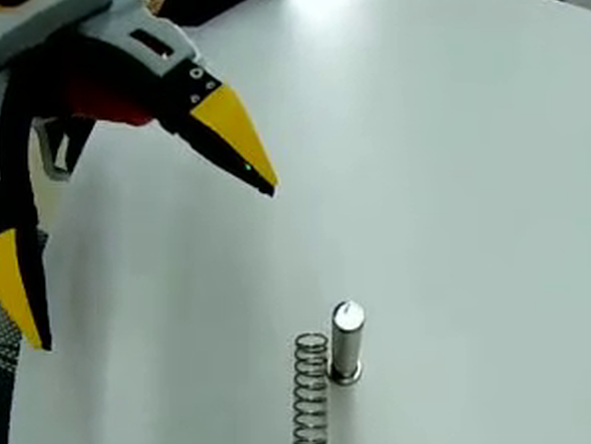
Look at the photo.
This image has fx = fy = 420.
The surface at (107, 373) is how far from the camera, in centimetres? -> 19.3 cm
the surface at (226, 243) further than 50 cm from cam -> no
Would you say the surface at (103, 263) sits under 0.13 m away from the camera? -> no
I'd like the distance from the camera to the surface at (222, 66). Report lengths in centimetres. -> 37.8 cm
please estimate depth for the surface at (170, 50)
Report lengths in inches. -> 6.6 in
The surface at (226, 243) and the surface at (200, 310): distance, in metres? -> 0.043 m
